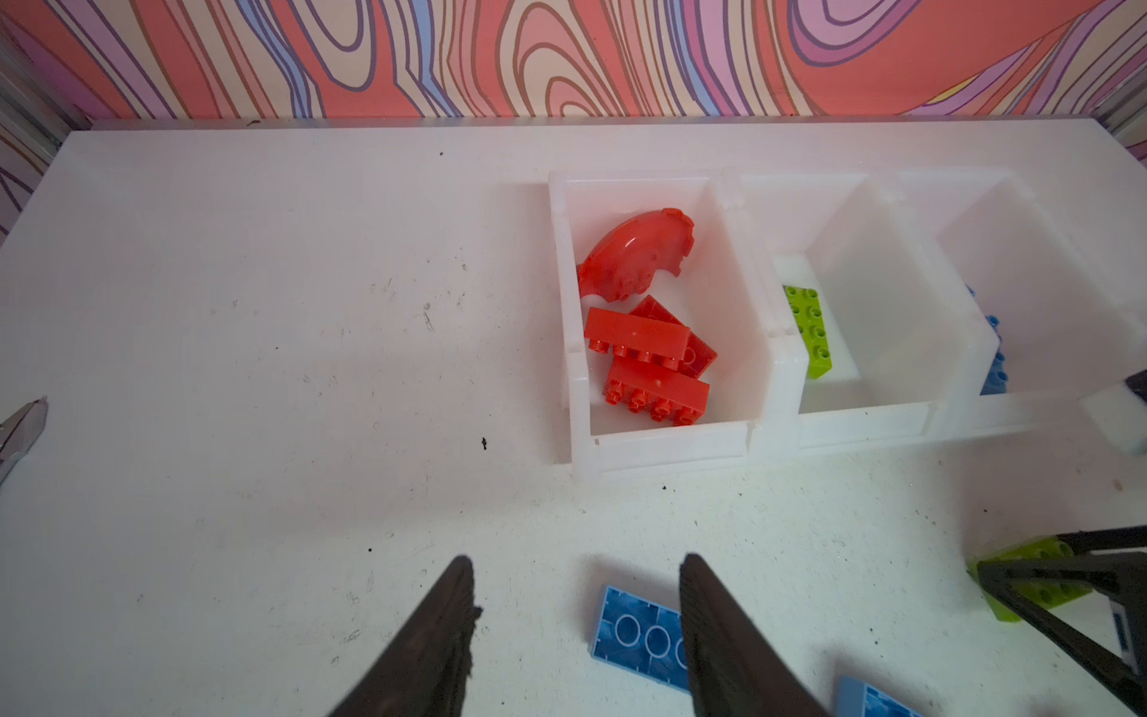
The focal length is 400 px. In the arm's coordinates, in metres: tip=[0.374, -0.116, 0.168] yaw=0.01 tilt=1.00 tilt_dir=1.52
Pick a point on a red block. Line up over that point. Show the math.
Red block: pixel (643, 384)
Going straight down, the gripper lands at: (546, 595)
Gap right in the image ≈ 0.056 m
Gap up in the image ≈ 0.107 m
Image right, in the arm's axes = (cos(yaw), sin(yaw)) = (cos(0.01), sin(0.01)) = (1.000, 0.010)
Image up, in the arm's axes = (-sin(yaw), cos(yaw)) = (-0.010, 1.000)
Move = gap right * image right + gap up * image up = 0.056 * (1.000, 0.010) + 0.107 * (-0.010, 1.000) = (0.055, 0.108) m
New position = tip + move = (0.374, -0.116) + (0.055, 0.108) = (0.429, -0.008) m
Length of the move = sqrt(0.055^2 + 0.108^2) = 0.121 m
Lined up already (within 0.02 m)? 0.121 >= 0.02, so no
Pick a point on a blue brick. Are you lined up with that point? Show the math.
Blue brick: pixel (639, 643)
Going straight down, the gripper lands at: (546, 595)
Gap right in the image ≈ 0.048 m
Gap up in the image ≈ -0.021 m
Image right, in the arm's axes = (cos(yaw), sin(yaw)) = (cos(0.01), sin(0.01)) = (1.000, 0.010)
Image up, in the arm's axes = (-sin(yaw), cos(yaw)) = (-0.010, 1.000)
Move = gap right * image right + gap up * image up = 0.048 * (1.000, 0.010) + (-0.021) * (-0.010, 1.000) = (0.048, -0.021) m
New position = tip + move = (0.374, -0.116) + (0.048, -0.021) = (0.422, -0.137) m
Length of the move = sqrt(0.048^2 + (-0.021)^2) = 0.052 m
Lined up (within 0.02 m)? 0.052 >= 0.02, so no
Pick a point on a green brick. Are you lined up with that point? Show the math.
Green brick: pixel (802, 297)
Going straight down, the gripper lands at: (546, 595)
Gap right in the image ≈ 0.190 m
Gap up in the image ≈ 0.184 m
Image right, in the arm's axes = (cos(yaw), sin(yaw)) = (cos(0.01), sin(0.01)) = (1.000, 0.010)
Image up, in the arm's axes = (-sin(yaw), cos(yaw)) = (-0.010, 1.000)
Move = gap right * image right + gap up * image up = 0.190 * (1.000, 0.010) + 0.184 * (-0.010, 1.000) = (0.188, 0.186) m
New position = tip + move = (0.374, -0.116) + (0.188, 0.186) = (0.562, 0.070) m
Length of the move = sqrt(0.188^2 + 0.186^2) = 0.264 m
Lined up (within 0.02 m)? 0.264 >= 0.02, so no
